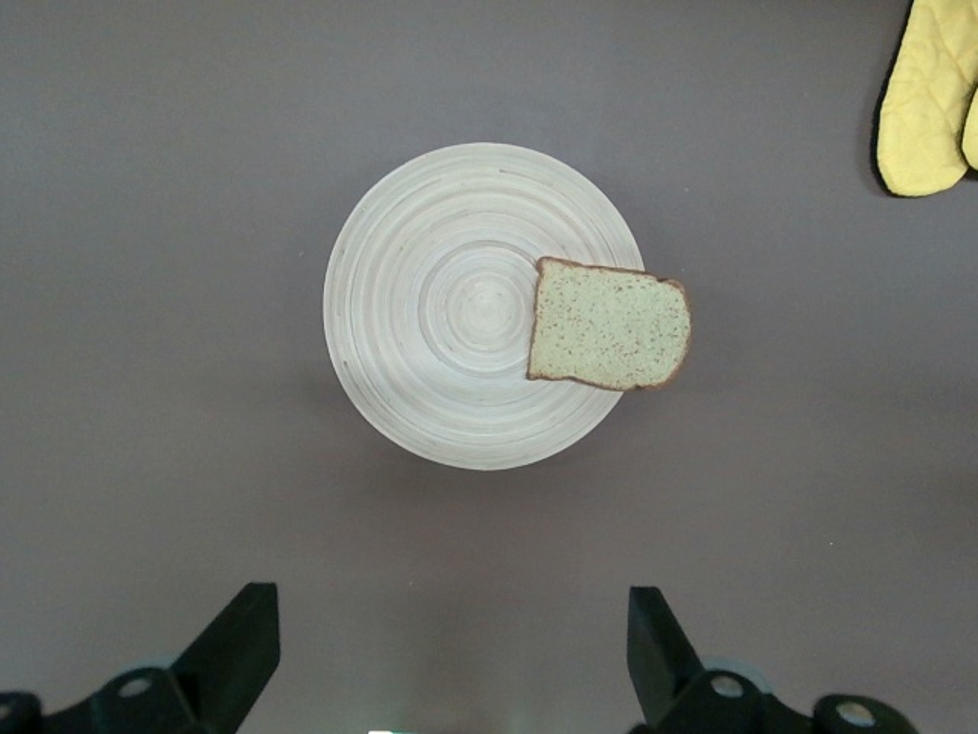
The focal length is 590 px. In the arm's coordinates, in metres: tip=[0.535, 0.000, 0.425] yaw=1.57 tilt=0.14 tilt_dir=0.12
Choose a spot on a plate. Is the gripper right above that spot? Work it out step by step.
Plate: at (430, 289)
Going straight down, the gripper lands at: (474, 337)
Offset right in the image ≈ -0.041 m
Offset up in the image ≈ 0.048 m
Image right, in the arm's axes = (cos(yaw), sin(yaw)) = (cos(1.57), sin(1.57)) = (0.001, 1.000)
Image up, in the arm's axes = (-sin(yaw), cos(yaw)) = (-1.000, 0.001)
Move = offset right × image right + offset up × image up = -0.041 × (0.001, 1.000) + 0.048 × (-1.000, 0.001) = (-0.048, -0.041) m
Goal = tip + move = (0.535, 0.000) + (-0.048, -0.041) = (0.487, -0.041) m
Distance to move = √((-0.048)² + (-0.041)²) = 0.063 m
Lined up (within 0.02 m)? 0.063 ≥ 0.02, so no
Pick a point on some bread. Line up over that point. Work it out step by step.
Bread: at (613, 328)
Going straight down, the gripper lands at: (474, 337)
Offset right in the image ≈ 0.126 m
Offset up in the image ≈ 0.013 m
Image right, in the arm's axes = (cos(yaw), sin(yaw)) = (cos(1.57), sin(1.57)) = (0.001, 1.000)
Image up, in the arm's axes = (-sin(yaw), cos(yaw)) = (-1.000, 0.001)
Move = offset right × image right + offset up × image up = 0.126 × (0.001, 1.000) + 0.013 × (-1.000, 0.001) = (-0.013, 0.126) m
Goal = tip + move = (0.535, 0.000) + (-0.013, 0.126) = (0.522, 0.126) m
Distance to move = √((-0.013)² + 0.126²) = 0.127 m
Lined up before moving (within 0.02 m)? 0.127 ≥ 0.02, so no
